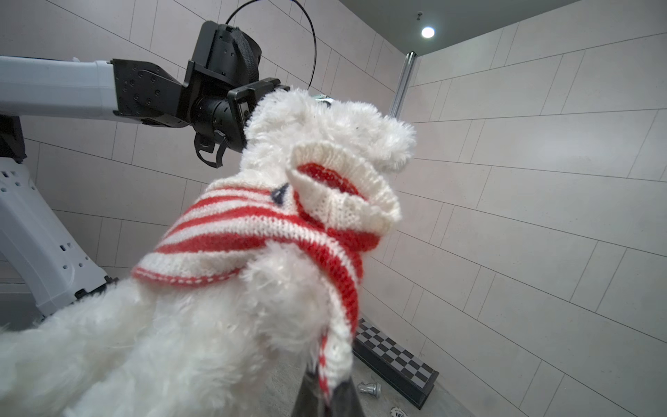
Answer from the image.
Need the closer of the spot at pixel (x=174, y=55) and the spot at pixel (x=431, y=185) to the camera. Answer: The spot at pixel (x=174, y=55)
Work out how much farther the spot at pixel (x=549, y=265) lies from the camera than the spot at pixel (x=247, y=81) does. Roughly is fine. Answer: Roughly 23 centimeters
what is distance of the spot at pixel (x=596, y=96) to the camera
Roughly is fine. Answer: Roughly 50 centimeters
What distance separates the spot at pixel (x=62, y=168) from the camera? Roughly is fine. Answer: Roughly 51 centimeters
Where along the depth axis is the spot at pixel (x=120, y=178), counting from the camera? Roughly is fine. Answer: Roughly 57 centimeters
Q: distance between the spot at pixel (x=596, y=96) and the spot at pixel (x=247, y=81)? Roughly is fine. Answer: Roughly 72 centimeters
